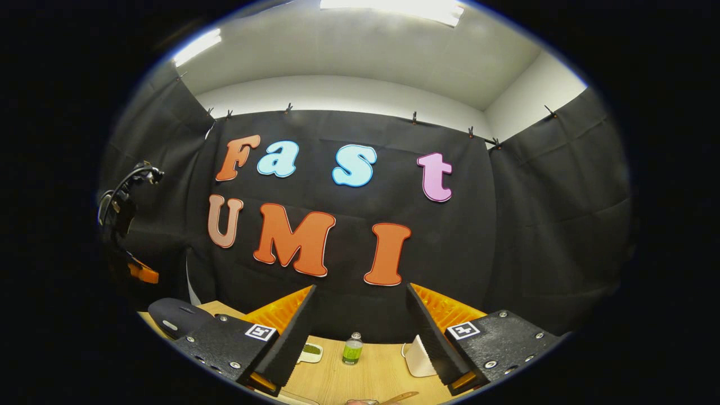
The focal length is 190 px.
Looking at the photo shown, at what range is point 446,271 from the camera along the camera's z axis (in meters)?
0.682

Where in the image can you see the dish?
(311, 352)

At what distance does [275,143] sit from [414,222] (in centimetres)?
81.3

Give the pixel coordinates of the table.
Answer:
(365,379)

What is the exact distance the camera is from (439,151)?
0.885 m

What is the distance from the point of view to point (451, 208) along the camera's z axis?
0.775 meters

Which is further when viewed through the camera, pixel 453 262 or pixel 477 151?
pixel 477 151

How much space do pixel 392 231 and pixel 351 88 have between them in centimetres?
206.3

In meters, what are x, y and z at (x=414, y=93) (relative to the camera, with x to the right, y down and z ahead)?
(0.789, -1.898, 2.085)

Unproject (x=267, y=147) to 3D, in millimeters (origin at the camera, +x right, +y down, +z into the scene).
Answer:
(-493, -352, 806)

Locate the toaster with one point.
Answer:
[417, 355]

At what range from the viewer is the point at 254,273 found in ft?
2.192

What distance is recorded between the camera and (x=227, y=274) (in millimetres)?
654

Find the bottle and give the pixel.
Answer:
(352, 350)

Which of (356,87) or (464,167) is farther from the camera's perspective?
(356,87)

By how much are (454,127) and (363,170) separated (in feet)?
6.501

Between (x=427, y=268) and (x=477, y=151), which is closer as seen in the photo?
(x=427, y=268)

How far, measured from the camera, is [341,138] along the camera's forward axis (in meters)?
0.854

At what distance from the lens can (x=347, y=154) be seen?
82.8cm

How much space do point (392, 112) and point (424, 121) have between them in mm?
1076

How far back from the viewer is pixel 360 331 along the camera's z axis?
23.99 inches
